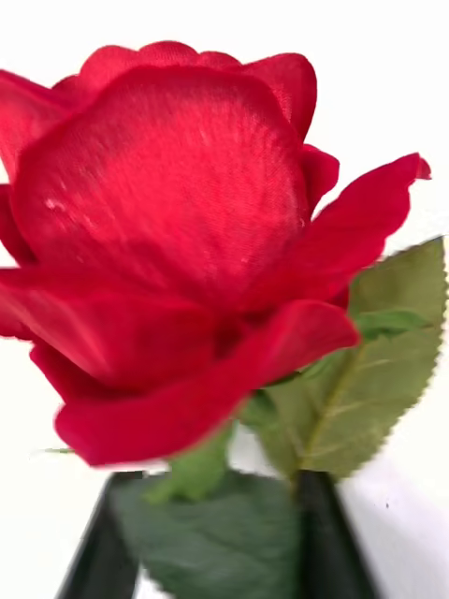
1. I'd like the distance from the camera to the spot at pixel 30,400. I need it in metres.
0.115
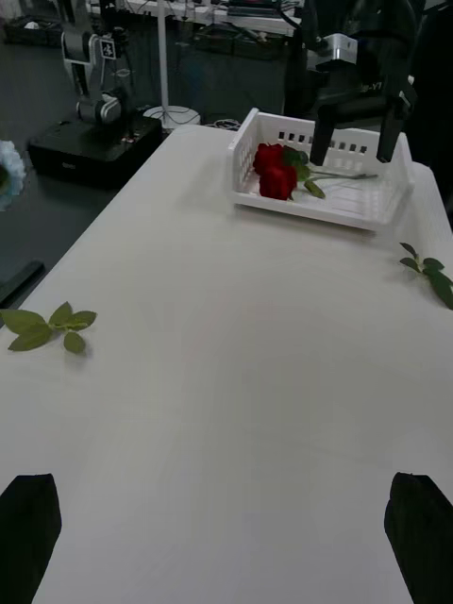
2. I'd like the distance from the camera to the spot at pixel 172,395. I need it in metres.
0.486
